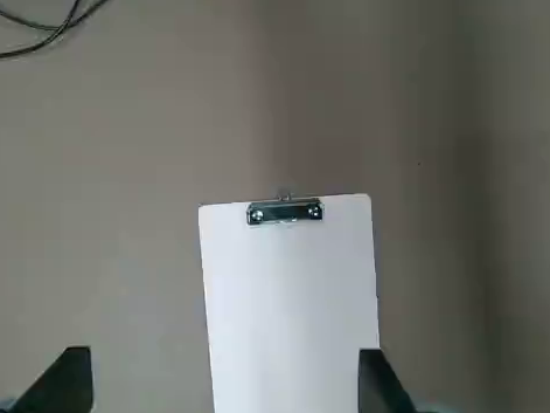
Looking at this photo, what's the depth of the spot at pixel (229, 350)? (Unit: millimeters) 586 mm
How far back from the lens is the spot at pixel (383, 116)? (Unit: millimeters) 596 mm
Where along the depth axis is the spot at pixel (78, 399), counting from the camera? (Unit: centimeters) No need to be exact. 13 cm
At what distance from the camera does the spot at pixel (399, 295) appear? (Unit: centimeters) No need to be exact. 60 cm
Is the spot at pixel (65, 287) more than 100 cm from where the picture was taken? no
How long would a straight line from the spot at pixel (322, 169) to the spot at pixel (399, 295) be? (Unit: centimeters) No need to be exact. 19 cm
